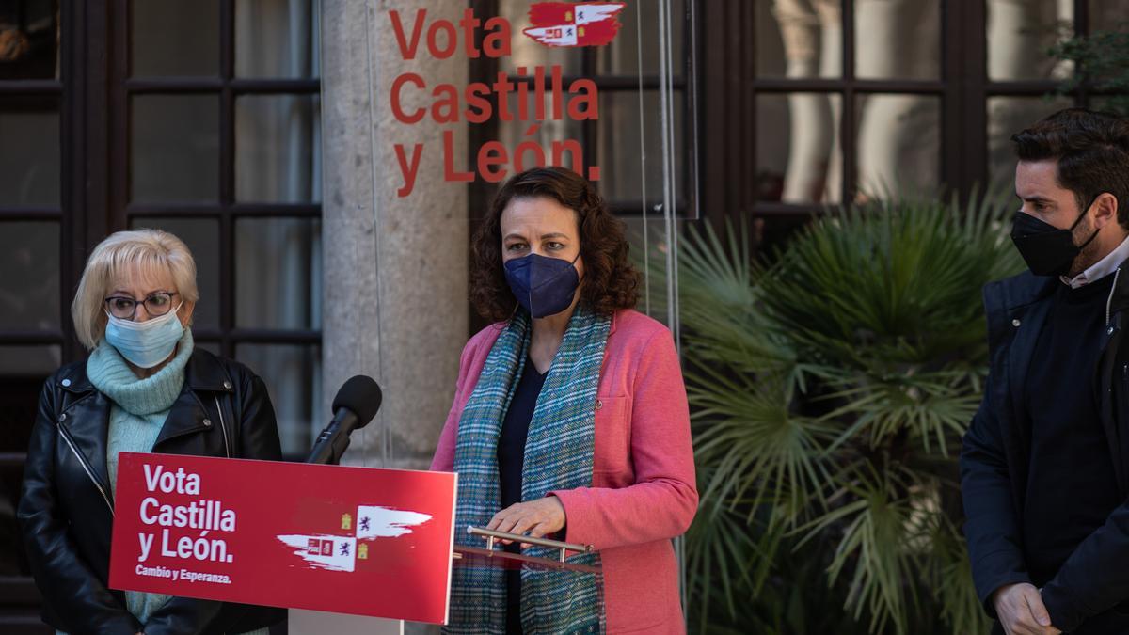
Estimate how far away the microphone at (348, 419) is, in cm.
406.6
